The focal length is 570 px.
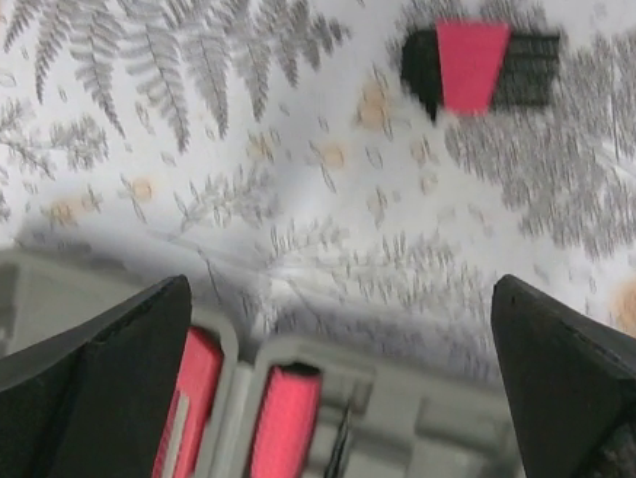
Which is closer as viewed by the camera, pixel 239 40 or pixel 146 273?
pixel 239 40

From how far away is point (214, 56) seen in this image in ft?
0.80

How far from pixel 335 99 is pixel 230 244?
0.256ft

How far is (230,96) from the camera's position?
245 millimetres

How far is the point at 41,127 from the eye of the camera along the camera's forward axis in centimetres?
26.3

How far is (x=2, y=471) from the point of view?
7.1cm

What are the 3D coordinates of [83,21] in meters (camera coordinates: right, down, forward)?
(-0.104, -0.097, 0.252)

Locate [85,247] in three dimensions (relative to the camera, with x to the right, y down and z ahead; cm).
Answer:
(-10.8, 0.3, 26.9)

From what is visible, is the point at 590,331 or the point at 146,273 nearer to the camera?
the point at 590,331

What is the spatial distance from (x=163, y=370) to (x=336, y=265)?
0.13 meters

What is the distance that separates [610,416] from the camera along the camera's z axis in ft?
0.27

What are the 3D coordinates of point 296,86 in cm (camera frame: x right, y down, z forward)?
(-0.9, -6.4, 23.9)

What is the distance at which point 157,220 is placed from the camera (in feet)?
0.85

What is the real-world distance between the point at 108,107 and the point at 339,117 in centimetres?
10.5

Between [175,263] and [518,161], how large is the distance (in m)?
0.16

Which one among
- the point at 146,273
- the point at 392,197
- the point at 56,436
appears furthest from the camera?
the point at 146,273

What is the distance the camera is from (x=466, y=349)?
243 millimetres

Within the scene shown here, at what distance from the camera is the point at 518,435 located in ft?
0.41

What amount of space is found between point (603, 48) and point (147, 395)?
205 millimetres

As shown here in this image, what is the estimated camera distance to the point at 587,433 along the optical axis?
0.293ft

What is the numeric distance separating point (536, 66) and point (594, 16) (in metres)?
0.03

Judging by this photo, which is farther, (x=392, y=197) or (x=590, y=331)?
(x=392, y=197)

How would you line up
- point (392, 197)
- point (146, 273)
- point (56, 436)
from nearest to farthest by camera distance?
point (56, 436), point (392, 197), point (146, 273)
